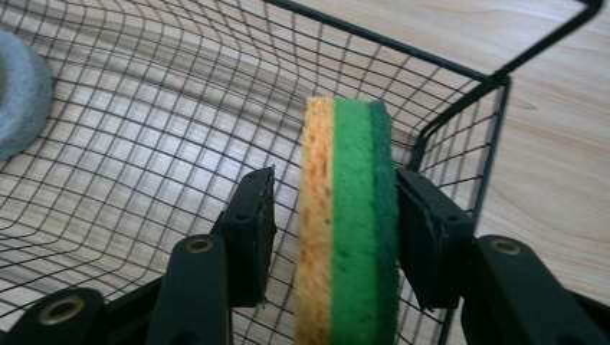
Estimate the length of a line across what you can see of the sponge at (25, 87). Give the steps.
True size ≈ 5.9 cm
Edges: (25, 45), (25, 148)
Size in the image = 148 − 45 = 103 px
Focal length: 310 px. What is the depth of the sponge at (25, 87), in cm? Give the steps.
Depth = focal length × true size ÷ size in the image = 310 × 5.9 ÷ 103 = 17.8 cm
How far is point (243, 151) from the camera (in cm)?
18.8
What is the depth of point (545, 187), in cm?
18.8
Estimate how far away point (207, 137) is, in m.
0.189
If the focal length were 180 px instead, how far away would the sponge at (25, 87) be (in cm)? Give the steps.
Depth = focal length × true size ÷ size in the image = 180 × 5.9 ÷ 103 = 10.3 cm
